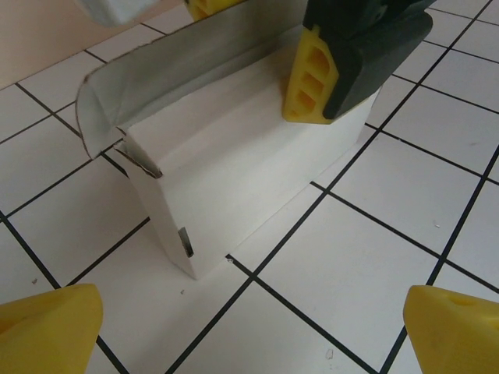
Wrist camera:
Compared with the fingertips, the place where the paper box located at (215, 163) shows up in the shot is higher.
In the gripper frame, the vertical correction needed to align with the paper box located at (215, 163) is 1.8 centimetres up.
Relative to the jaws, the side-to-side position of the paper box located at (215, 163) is 1.7 centimetres to the left.
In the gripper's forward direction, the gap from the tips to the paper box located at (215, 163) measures 6.7 centimetres.
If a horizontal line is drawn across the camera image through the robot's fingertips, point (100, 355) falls below it.
